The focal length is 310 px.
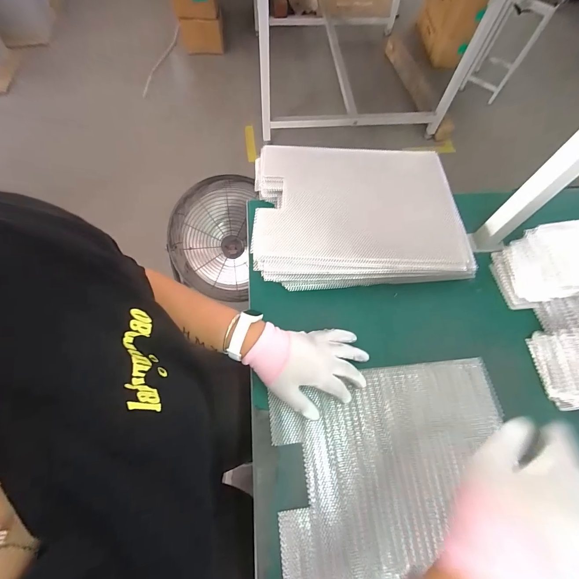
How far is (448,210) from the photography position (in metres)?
0.514

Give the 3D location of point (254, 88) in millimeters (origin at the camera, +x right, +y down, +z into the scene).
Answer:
(-217, -1248, 1918)

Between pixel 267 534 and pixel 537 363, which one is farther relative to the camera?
pixel 537 363

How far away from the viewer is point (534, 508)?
0.236m

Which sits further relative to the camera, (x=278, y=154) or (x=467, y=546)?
(x=278, y=154)

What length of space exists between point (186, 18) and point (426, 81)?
4.991ft

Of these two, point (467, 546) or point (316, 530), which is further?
point (316, 530)

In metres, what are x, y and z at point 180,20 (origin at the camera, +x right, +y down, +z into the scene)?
(-0.667, -1.649, 1.892)

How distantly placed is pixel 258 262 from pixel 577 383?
47.7 cm

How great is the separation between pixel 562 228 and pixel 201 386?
1.818 ft

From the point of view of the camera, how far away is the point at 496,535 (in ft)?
0.740

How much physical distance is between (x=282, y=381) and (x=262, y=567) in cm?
21.8

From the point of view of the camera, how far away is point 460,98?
1.917 meters

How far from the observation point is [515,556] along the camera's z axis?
0.720 feet

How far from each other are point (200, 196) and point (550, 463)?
1.054 metres

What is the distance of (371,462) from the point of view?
0.420 metres

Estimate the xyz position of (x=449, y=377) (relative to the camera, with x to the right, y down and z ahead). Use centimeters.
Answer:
(24.3, 13.3, 46.8)

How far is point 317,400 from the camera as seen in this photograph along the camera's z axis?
0.438 meters

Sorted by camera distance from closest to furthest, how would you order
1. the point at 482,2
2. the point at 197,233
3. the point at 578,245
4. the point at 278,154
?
the point at 578,245
the point at 278,154
the point at 197,233
the point at 482,2

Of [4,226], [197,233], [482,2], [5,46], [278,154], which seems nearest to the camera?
[4,226]

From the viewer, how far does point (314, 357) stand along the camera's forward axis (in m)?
0.418

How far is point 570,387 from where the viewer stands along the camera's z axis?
428mm

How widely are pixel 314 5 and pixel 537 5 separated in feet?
4.560
